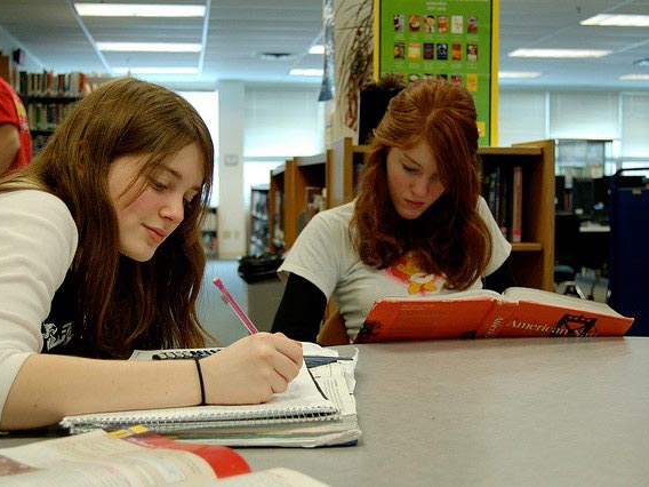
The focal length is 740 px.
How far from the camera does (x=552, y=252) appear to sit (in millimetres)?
2240

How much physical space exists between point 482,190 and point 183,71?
28.0 feet

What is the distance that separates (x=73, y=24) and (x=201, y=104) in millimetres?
4002

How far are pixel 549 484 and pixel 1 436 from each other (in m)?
0.51

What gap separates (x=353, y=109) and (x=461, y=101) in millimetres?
835

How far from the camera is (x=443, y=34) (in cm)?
245

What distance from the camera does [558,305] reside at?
123 centimetres

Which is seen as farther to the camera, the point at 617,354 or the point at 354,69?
the point at 354,69

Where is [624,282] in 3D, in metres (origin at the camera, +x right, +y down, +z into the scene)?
(1.61, 0.21, 3.98)

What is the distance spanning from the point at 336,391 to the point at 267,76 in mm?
10100

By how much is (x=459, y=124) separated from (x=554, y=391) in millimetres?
812

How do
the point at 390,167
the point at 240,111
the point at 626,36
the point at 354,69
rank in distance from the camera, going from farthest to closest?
the point at 240,111 > the point at 626,36 > the point at 354,69 > the point at 390,167

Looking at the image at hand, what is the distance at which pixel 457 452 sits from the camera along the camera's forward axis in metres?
0.68

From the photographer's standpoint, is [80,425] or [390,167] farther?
[390,167]

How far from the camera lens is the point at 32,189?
905mm

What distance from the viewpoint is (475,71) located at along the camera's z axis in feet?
8.15

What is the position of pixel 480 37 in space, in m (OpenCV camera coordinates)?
(0.52, -0.69, 2.48)

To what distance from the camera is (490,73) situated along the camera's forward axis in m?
2.49

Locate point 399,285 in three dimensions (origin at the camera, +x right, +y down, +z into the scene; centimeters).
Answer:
(16, 9, 159)

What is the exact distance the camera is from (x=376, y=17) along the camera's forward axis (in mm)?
2407

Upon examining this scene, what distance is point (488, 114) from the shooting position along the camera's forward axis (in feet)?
8.12

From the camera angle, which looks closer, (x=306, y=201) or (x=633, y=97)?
(x=306, y=201)

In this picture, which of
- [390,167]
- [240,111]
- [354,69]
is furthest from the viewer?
[240,111]
